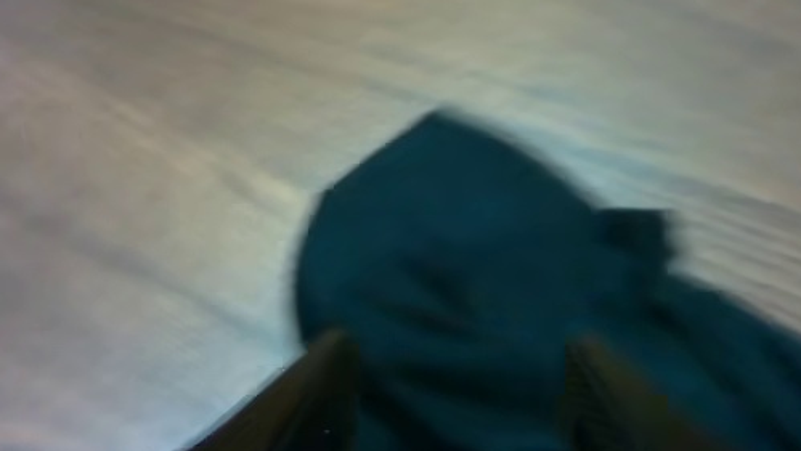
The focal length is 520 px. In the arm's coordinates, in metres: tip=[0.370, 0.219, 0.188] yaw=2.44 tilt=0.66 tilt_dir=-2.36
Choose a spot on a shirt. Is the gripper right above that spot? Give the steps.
Shirt: pixel (463, 251)
Where the gripper would land: (434, 311)
Gap right in the picture ≈ 0.016 m
Gap up in the picture ≈ 0.033 m
Picture right, in the arm's axes = (cos(yaw), sin(yaw)) = (cos(2.44), sin(2.44)) = (-0.764, 0.645)
Picture up, in the arm's axes = (-sin(yaw), cos(yaw)) = (-0.645, -0.764)
Move = gap right * picture right + gap up * picture up = 0.016 * (-0.764, 0.645) + 0.033 * (-0.645, -0.764) = (-0.034, -0.015) m
Target = tip + move = (0.370, 0.219) + (-0.034, -0.015) = (0.336, 0.204) m
Distance to move = sqrt((-0.034)^2 + (-0.015)^2) = 0.037 m
Lined up (within 0.02 m)? 0.037 >= 0.02, so no
